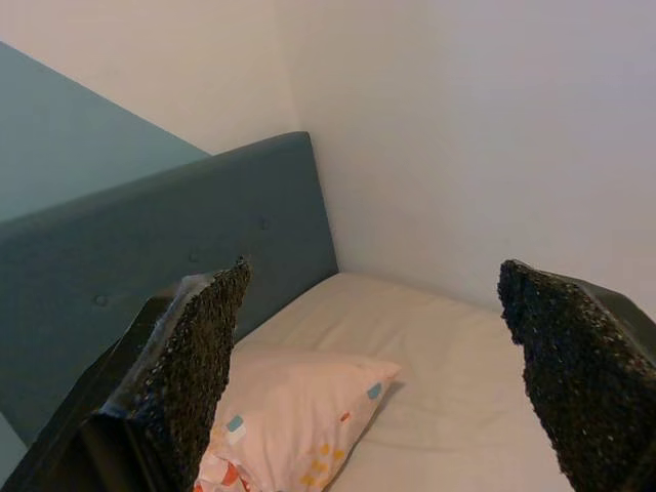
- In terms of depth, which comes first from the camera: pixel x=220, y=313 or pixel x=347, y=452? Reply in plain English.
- Of pixel x=220, y=313 and pixel x=347, y=452, the shallower in depth is pixel x=220, y=313.
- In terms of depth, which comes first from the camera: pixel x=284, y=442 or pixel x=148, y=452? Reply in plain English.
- Of pixel x=284, y=442 and pixel x=148, y=452, the shallower in depth is pixel x=148, y=452.
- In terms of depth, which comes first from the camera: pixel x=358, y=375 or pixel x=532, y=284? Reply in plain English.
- Of pixel x=358, y=375 and pixel x=532, y=284, the shallower in depth is pixel x=532, y=284.
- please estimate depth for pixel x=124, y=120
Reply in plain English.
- The photo places pixel x=124, y=120 at a depth of 88.9 centimeters.
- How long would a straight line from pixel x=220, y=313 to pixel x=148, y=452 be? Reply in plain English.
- The Euclidean distance from pixel x=220, y=313 to pixel x=148, y=452 measures 3.5 centimeters.
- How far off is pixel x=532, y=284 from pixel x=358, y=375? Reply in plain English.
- distance from pixel x=358, y=375 to pixel x=532, y=284 is roughly 69.0 centimeters
